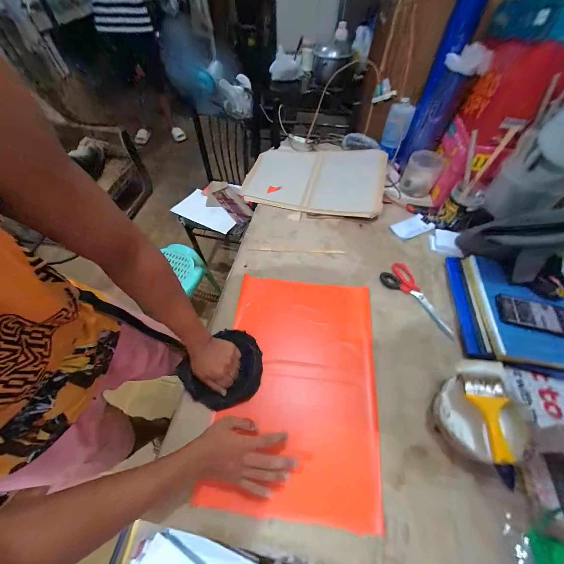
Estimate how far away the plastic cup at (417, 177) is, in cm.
88.9
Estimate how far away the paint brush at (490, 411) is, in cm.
42.8
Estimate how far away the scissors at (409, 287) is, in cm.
65.5
